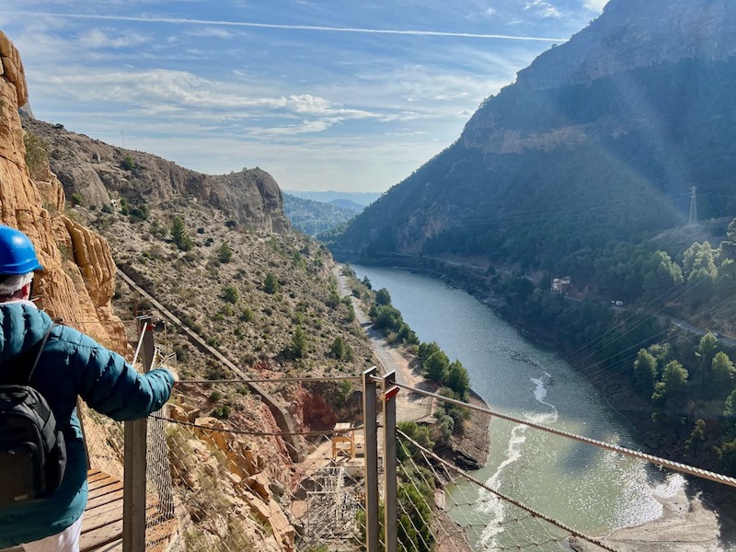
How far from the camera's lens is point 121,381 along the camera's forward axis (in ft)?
5.78

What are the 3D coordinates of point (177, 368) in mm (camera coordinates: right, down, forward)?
(-5582, 2704, 15477)

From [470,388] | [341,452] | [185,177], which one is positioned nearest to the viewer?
[341,452]

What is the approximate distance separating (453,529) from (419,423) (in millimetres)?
8106

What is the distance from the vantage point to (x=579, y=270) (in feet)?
143

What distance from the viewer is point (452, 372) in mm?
27906

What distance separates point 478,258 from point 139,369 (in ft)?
211

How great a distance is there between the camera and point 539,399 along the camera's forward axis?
27828 millimetres

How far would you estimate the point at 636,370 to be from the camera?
26766 mm

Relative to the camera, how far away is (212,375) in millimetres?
17438

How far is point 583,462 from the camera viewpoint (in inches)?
829

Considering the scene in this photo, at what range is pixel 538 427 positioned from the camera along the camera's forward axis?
92.3 inches

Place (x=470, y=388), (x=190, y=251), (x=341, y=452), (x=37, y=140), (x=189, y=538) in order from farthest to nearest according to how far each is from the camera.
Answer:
(x=470, y=388) → (x=190, y=251) → (x=341, y=452) → (x=37, y=140) → (x=189, y=538)

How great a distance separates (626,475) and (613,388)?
30.0 feet

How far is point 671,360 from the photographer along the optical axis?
26.9 m

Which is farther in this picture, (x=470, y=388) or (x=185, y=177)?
(x=185, y=177)

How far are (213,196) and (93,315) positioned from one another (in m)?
32.7

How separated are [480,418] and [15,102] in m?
23.1

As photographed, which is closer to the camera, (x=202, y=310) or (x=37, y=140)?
(x=37, y=140)

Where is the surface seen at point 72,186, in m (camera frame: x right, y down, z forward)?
(-12.85, -3.90, 23.00)

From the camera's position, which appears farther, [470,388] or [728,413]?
[470,388]

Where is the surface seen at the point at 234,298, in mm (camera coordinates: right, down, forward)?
(-5790, 975, 22891)

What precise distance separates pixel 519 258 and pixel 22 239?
58.2 metres
